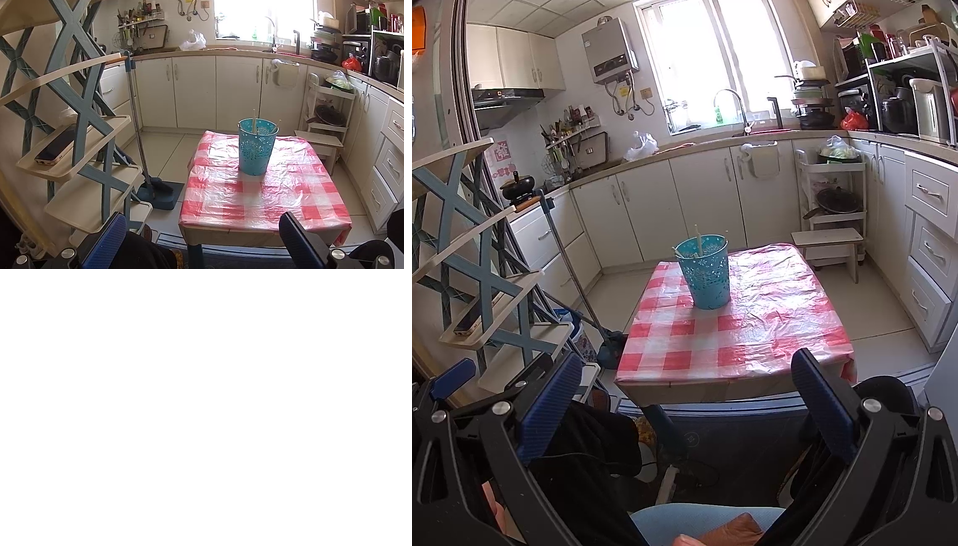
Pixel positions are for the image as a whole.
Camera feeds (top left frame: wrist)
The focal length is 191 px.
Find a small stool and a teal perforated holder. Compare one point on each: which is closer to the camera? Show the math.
Small stool: pixel (319, 143), depth ≈ 114.6 cm
Teal perforated holder: pixel (257, 147), depth ≈ 55.8 cm
Depths: 55.8 < 114.6
Answer: teal perforated holder
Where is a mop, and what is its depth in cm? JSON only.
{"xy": [156, 188], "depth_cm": 107.3}
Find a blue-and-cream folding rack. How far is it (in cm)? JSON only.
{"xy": [79, 132], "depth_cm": 28.4}
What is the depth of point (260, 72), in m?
1.34
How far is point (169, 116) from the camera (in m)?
1.75
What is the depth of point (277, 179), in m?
0.60
